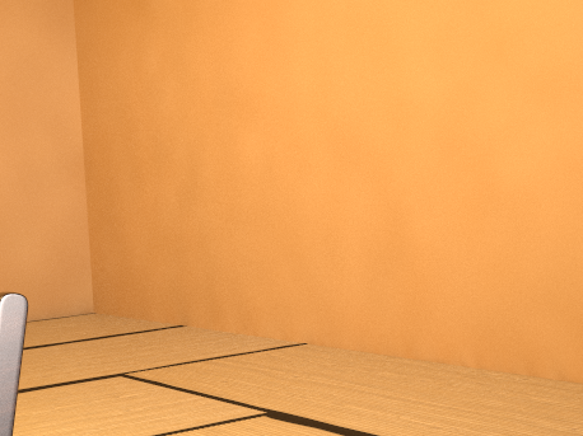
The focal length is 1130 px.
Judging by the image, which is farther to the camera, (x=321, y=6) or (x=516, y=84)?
(x=321, y=6)

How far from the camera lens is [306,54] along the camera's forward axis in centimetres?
431

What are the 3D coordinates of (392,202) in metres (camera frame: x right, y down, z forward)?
(0.35, -0.06, 3.97)

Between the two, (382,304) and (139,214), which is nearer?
(382,304)

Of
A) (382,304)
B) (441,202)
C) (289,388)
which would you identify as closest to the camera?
(289,388)

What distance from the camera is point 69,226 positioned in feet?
19.6

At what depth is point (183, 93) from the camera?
16.7 ft

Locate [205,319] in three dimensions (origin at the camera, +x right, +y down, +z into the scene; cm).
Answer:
(-39, 45, 509)

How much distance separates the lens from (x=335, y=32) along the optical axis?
4.15 meters

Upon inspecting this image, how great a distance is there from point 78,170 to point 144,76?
867 mm

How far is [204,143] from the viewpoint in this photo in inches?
196

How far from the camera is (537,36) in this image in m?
3.37

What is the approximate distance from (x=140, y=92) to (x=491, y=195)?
236cm

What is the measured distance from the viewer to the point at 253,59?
460cm

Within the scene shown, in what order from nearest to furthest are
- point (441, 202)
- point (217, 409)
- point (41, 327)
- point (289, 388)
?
point (217, 409), point (289, 388), point (441, 202), point (41, 327)

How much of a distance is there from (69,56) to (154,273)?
53.8 inches

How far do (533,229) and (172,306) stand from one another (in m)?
2.30

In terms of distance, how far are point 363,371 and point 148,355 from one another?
1020 millimetres

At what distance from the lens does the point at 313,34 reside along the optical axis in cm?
426

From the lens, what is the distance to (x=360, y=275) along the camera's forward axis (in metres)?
4.15

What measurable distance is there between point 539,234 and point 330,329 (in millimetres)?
1130

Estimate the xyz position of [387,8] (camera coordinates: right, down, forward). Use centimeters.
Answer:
(33, -73, 390)

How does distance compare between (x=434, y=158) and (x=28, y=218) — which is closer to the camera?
(x=434, y=158)
